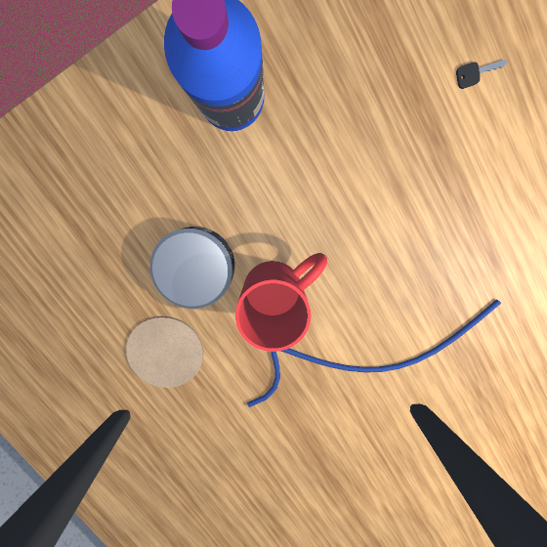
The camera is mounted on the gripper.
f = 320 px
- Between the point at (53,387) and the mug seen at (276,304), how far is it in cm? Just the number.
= 29.6
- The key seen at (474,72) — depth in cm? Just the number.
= 31.8
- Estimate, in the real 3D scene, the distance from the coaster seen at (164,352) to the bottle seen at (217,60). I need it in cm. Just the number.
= 30.4
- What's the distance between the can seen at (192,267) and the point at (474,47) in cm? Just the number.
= 35.5
